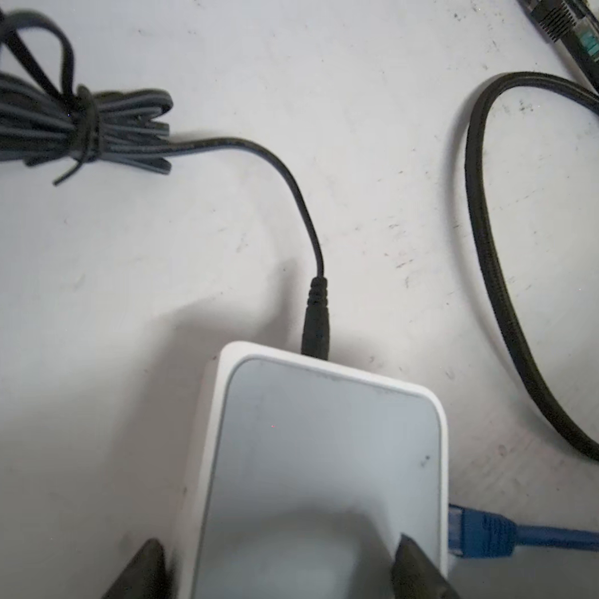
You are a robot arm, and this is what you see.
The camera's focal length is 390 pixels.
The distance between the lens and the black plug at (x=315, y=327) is 0.112 metres.
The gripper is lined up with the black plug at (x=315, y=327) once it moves 0.013 metres to the right and 0.039 metres up.
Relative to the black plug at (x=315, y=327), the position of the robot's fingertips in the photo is lower.
